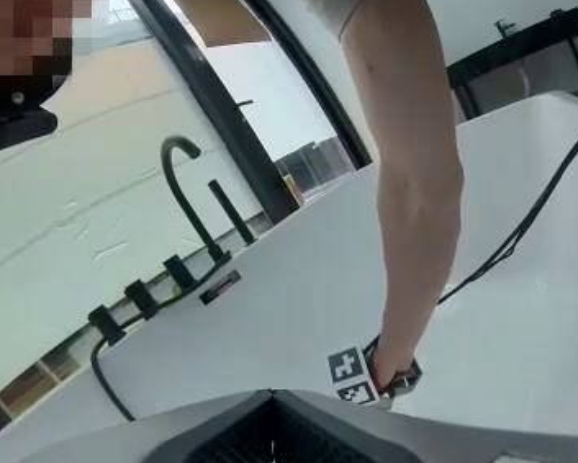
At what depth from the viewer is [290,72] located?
4.966 feet

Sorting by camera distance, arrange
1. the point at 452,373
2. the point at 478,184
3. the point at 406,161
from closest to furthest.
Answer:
the point at 406,161 < the point at 452,373 < the point at 478,184

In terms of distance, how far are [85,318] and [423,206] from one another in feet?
3.57

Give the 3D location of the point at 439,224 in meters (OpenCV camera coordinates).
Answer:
(0.161, -0.009, 0.247)

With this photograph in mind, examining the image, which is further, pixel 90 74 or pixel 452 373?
pixel 90 74

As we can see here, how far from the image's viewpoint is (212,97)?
1141 millimetres

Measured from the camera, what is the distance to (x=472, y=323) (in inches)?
24.72

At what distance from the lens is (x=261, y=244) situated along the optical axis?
1.980 ft

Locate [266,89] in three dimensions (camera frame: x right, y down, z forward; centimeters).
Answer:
(-12.1, -84.8, 137.7)

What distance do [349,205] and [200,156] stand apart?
745mm

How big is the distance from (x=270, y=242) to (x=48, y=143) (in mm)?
1030

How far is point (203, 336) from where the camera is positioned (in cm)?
47.8

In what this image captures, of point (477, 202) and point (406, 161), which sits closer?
point (406, 161)

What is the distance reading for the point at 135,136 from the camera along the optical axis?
3.114 ft

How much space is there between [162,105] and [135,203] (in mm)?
510

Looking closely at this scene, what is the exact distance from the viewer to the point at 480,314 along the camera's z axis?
632 millimetres

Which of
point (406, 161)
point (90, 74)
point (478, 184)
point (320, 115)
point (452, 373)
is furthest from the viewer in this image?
point (320, 115)

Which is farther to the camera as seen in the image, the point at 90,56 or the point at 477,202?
the point at 90,56

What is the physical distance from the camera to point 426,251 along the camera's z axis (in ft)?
0.86

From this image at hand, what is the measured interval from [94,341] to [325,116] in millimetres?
1790

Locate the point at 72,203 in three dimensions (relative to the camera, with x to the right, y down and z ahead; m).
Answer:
(-0.843, -0.132, 0.768)

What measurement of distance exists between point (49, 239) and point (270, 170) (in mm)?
1051

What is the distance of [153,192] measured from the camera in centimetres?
96.1
